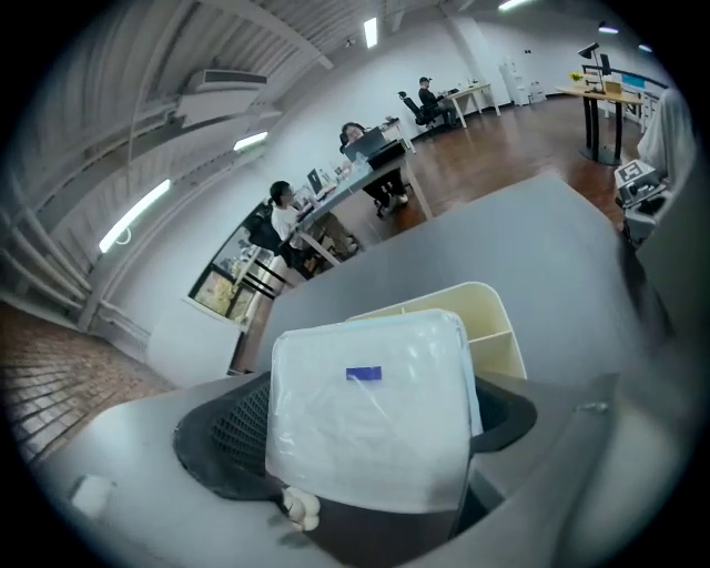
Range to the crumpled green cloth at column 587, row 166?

not in view

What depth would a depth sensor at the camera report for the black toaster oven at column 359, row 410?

no black toaster oven in view

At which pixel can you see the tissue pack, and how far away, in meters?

column 372, row 401, 0.064 meters

